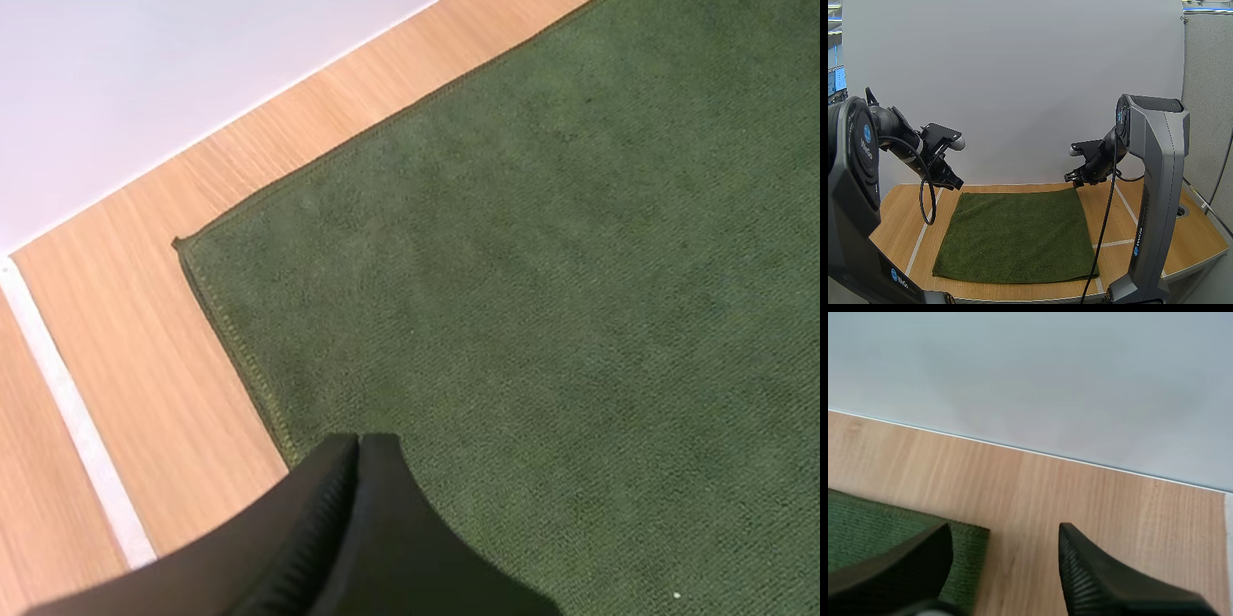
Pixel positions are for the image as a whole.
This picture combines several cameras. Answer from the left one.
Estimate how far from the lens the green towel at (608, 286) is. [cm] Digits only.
27.6

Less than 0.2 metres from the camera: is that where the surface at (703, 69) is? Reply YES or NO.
NO

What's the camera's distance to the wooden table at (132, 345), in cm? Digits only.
29.2

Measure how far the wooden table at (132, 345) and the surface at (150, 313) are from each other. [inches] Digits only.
0.7

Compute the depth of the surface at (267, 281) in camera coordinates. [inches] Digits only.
11.5

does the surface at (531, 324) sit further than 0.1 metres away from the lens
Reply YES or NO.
YES

